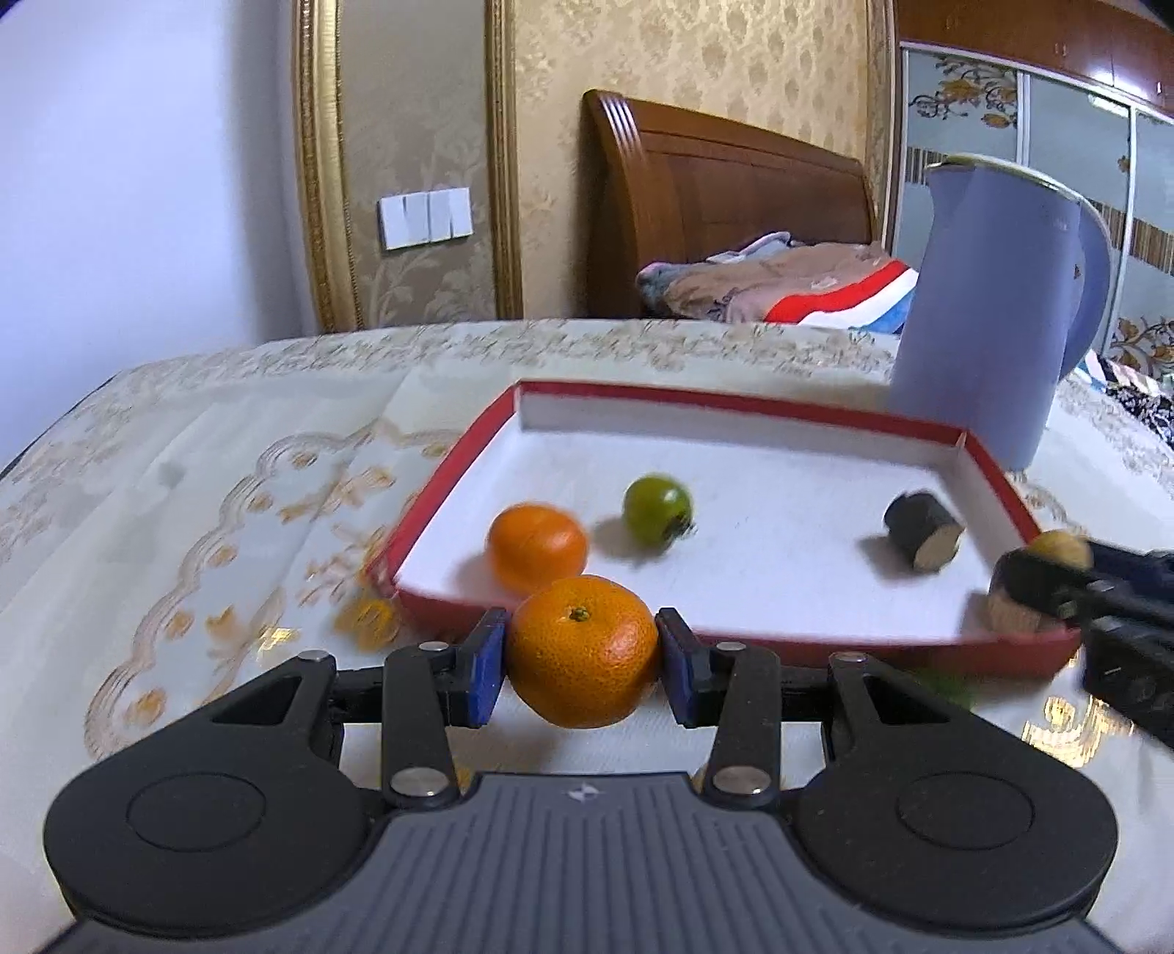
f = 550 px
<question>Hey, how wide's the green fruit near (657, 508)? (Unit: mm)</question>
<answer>36mm</answer>
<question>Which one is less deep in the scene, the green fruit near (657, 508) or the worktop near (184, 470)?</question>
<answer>The green fruit</answer>
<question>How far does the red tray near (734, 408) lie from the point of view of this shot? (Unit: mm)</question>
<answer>343mm</answer>
